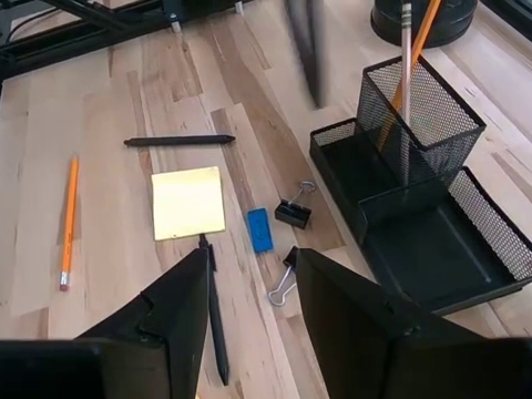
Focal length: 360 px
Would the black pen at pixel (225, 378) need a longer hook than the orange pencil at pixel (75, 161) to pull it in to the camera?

no

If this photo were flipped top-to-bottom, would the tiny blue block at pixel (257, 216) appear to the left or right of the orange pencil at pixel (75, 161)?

right

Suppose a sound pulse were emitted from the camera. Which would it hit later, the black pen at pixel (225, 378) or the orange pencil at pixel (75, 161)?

the orange pencil

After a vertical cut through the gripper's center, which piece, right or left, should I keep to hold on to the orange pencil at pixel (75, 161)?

left

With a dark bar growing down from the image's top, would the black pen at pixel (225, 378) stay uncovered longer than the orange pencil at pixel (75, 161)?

yes

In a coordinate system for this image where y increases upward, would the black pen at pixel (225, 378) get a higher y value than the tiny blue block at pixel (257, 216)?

no

